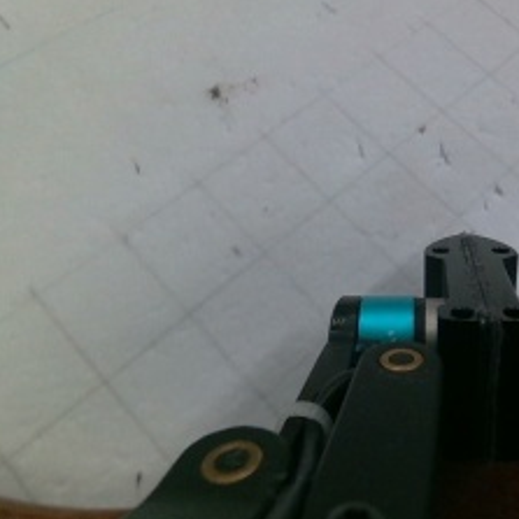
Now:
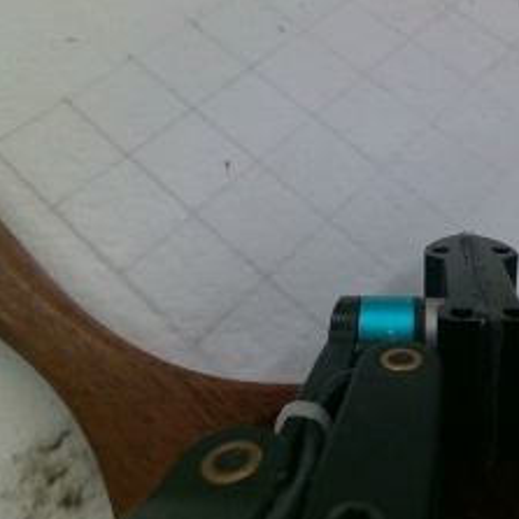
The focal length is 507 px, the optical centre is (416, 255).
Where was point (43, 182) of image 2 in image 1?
out of view
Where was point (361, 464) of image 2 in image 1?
on the gripper
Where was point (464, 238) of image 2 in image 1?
on the gripper
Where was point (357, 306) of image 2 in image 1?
on the gripper
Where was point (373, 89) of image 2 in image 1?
hidden
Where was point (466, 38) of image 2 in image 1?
hidden
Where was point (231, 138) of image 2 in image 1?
[151, 427]
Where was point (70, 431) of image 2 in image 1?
out of view
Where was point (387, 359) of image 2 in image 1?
on the gripper
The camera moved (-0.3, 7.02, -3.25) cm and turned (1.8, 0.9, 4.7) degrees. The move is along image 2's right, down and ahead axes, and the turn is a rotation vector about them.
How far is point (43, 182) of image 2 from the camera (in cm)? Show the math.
Same point in image 1: out of view, so can't triangulate
Depth ≈ 11.7 cm
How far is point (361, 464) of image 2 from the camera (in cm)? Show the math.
Same point in image 1: it moves with the camera, so can't triangulate
Depth ≈ 5.0 cm
